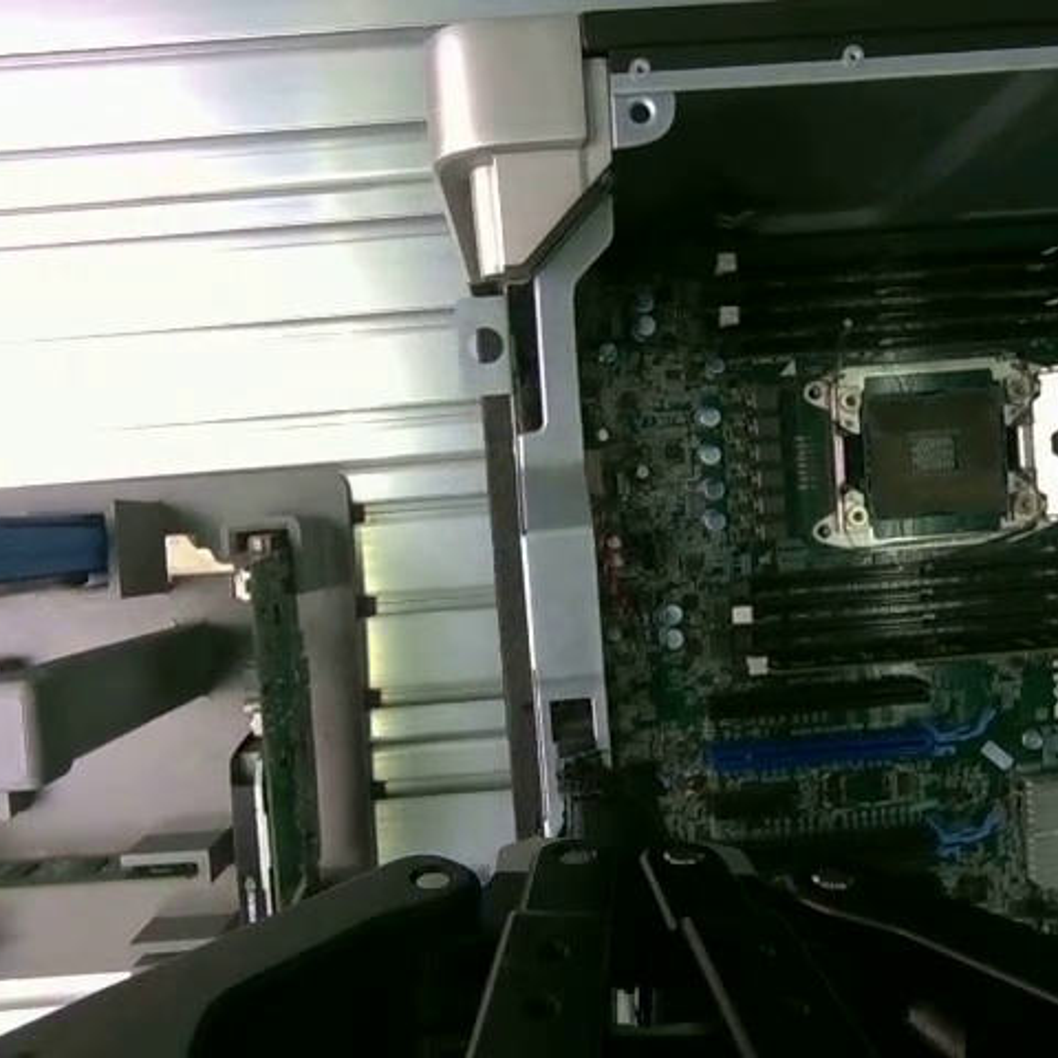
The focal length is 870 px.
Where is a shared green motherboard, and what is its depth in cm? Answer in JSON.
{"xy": [909, 644], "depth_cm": 35.3}
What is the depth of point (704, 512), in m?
0.349
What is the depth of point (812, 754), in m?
0.350
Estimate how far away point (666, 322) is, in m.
0.348
